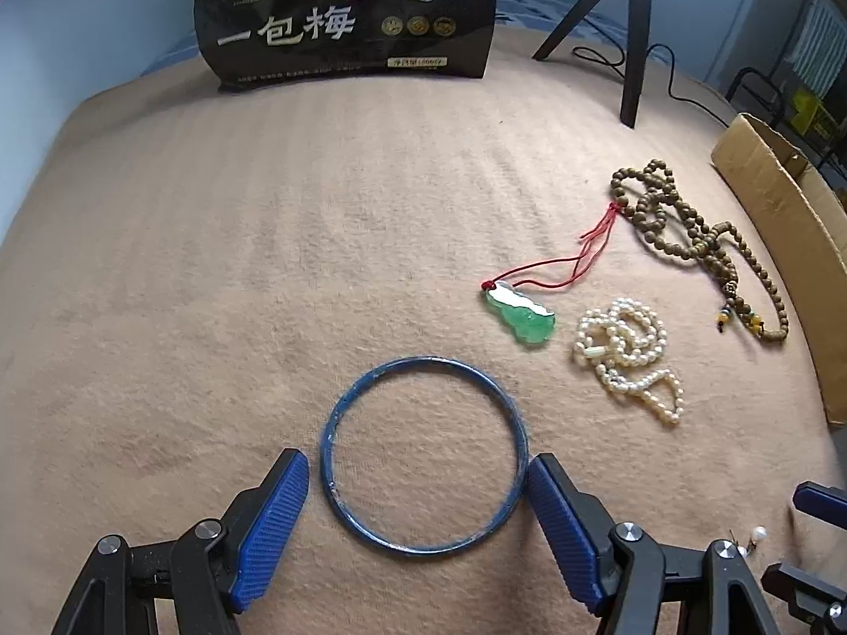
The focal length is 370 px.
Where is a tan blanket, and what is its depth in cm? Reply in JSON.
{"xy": [205, 263], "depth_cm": 14.9}
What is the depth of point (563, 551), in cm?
8.0
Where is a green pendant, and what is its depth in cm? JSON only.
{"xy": [533, 325], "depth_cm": 14.0}
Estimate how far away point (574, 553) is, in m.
0.073
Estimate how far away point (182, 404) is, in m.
0.123
